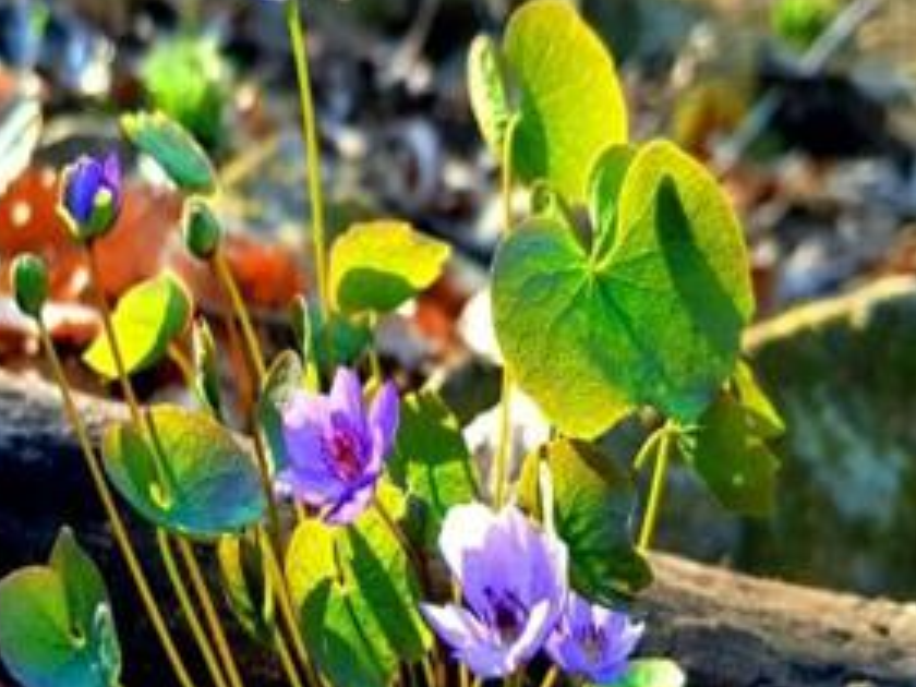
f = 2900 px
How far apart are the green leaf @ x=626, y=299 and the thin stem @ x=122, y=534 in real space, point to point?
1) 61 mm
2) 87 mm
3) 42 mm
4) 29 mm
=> 2
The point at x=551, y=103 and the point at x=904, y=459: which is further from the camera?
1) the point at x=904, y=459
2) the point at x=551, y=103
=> 1
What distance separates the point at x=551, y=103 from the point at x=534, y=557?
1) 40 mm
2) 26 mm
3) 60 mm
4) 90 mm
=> 4
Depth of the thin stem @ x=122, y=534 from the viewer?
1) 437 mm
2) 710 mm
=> 1
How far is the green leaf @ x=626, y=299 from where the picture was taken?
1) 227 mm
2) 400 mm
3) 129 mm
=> 2
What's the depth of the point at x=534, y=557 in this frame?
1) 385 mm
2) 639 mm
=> 1
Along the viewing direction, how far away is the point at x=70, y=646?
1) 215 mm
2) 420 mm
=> 2
